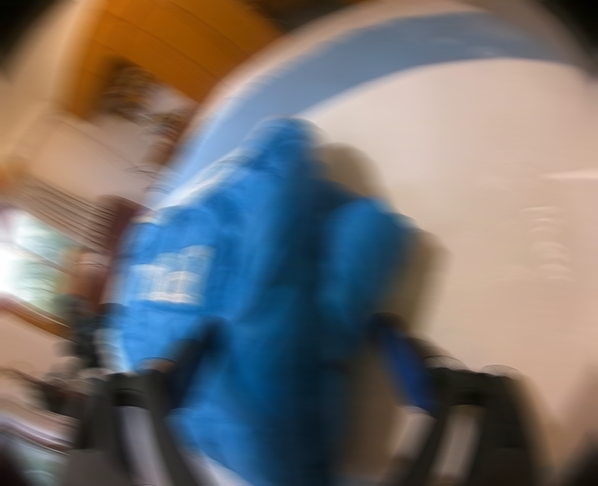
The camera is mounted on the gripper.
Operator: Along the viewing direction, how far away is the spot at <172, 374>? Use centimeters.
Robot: The camera is 6.6 centimeters from the spot at <172, 374>.
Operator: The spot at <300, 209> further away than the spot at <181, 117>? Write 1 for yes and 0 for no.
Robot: 0
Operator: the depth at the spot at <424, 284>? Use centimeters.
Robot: I'd say 11.1 centimeters.
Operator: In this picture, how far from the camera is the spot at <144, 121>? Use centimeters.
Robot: That's 224.6 centimeters.
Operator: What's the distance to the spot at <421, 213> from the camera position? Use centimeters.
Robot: The spot at <421, 213> sits about 12.5 centimeters away.
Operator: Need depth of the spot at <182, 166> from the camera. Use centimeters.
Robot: Roughly 56.8 centimeters from the viewpoint.
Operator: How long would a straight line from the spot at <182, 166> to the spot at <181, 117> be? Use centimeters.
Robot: 241.7 centimeters
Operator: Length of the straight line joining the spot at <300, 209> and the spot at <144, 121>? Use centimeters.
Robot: About 356.8 centimeters.
